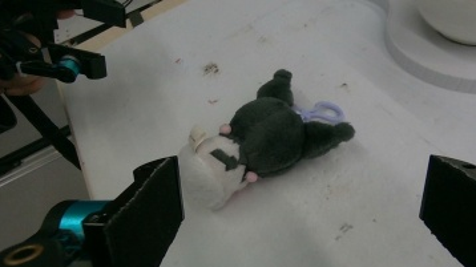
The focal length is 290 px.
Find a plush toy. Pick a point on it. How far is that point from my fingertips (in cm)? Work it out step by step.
Where the fingertips would meet: pixel (293, 175), depth ≈ 11.2 cm
Plush toy: pixel (271, 136), depth ≈ 20.6 cm
Forward = object depth - fingertip depth = 20.6 - 11.2 = 9.4 cm
Right of the fingertips ≈ -0.8 cm
Down from the fingertips ≈ -2.3 cm
Total distance = √(forward² + right² + down²) = √(9.4² + (-0.8)² + (-2.3)²) = 9.7 cm
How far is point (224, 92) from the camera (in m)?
0.311
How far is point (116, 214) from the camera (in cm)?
6.5
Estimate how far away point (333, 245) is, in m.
0.201
